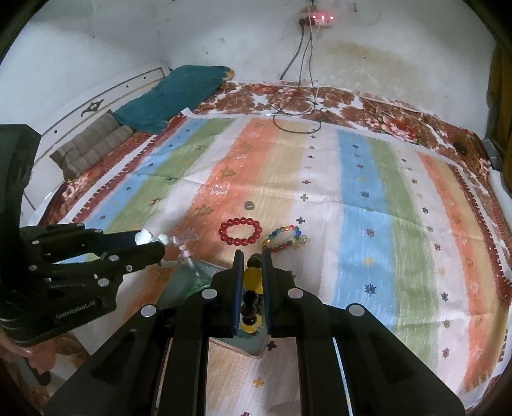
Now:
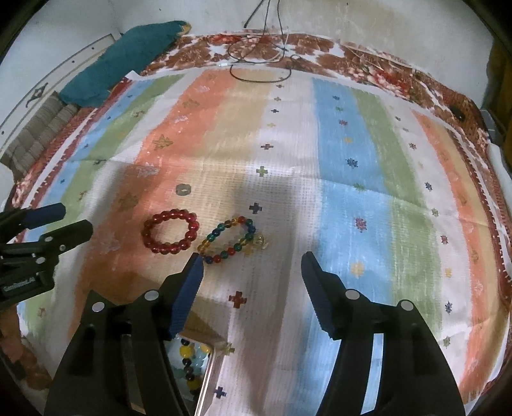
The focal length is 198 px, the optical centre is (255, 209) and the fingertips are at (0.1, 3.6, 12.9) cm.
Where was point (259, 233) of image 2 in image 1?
[303, 235]
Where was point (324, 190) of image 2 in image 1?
[345, 210]
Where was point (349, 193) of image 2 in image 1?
[362, 213]
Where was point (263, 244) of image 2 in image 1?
[306, 242]
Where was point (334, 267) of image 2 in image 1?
[352, 259]
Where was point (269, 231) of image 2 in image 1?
[309, 234]
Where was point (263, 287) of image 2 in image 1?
[306, 269]
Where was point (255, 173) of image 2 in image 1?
[300, 199]
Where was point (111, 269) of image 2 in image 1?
[191, 253]
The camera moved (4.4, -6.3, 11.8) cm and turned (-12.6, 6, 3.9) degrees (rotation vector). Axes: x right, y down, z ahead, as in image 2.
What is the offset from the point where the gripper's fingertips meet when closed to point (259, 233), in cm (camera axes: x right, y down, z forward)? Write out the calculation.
In image 1: (303, 235)
Lens distortion: small
Corrected for the turn = (303, 235) rotated by (12.6, -6, -3.9) degrees = (281, 189)
Parallax in y = 189 − 233 = -44 px
Pixels from centre = 189 − 209 = -20 px
Depth = (focal length × move down − pixels from centre × move ahead) / parallax = (198 × (-6.3) − (-20) × 11.8) / (-44) = (-1247.4 − (-236)) / (-44) = -1011.4 / (-44) = 23.0 cm
Right of the camera = (x − centre x) × depth / focal length = (259 − 255) × 23.0 / 198 = 0.5 cm
Down from the camera = (y − centre y) × depth / focal length = (233 − 209) × 23.0 / 198 = 2.8 cm
From the fingertips = (right, down, depth) − fingertips = (0.5, 2.8, 23.0) − (0.1, 3.6, 12.9) = (0.4, -0.8, 10.1) cm
Between the fingers? no
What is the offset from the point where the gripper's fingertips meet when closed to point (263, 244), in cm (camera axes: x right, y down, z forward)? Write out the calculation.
In image 1: (306, 242)
Lens distortion: small
Corrected for the turn = (306, 242) rotated by (12.6, -6, -3.9) degrees = (285, 195)
Parallax in y = 195 − 244 = -49 px
Pixels from centre = 195 − 209 = -14 px
Depth = (focal length × move down − pixels from centre × move ahead) / parallax = (198 × (-6.3) − (-14) × 11.8) / (-49) = (-1247.4 − (-165.2)) / (-49) = -1082.2 / (-49) = 22.1 cm
Right of the camera = (x − centre x) × depth / focal length = (263 − 255) × 22.1 / 198 = 0.9 cm
Down from the camera = (y − centre y) × depth / focal length = (244 − 209) × 22.1 / 198 = 3.9 cm
From the fingertips = (right, down, depth) − fingertips = (0.9, 3.9, 22.1) − (0.1, 3.6, 12.9) = (0.8, 0.3, 9.2) cm
Between the fingers? no
